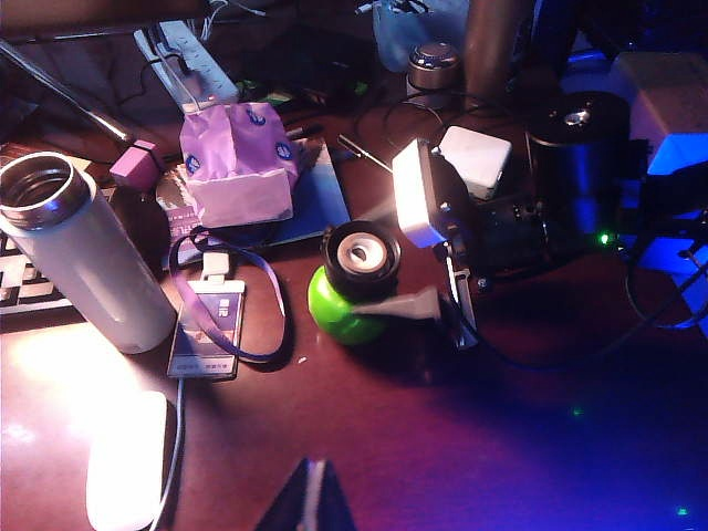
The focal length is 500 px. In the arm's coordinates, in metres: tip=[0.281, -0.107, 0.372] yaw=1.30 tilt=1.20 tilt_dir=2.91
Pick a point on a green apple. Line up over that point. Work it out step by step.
Green apple: at (336, 313)
Where the gripper would land: below the picture
Gap right in the picture ~ -0.038 m
Gap up in the picture ~ 0.211 m
Picture right, in the arm's axes = (cos(yaw), sin(yaw)) = (cos(1.30), sin(1.30)) = (0.267, 0.964)
Picture up, in the arm's axes = (-sin(yaw), cos(yaw)) = (-0.964, 0.267)
Move = gap right * picture right + gap up * picture up = -0.038 * (0.267, 0.964) + 0.211 * (-0.964, 0.267) = (-0.214, 0.020) m
New position = tip + move = (0.281, -0.107) + (-0.214, 0.020) = (0.067, -0.087) m
Length of the move = sqrt((-0.214)**2 + 0.020**2) = 0.215 m
Already lined up (within 0.02 m)? 0.215 >= 0.02, so no
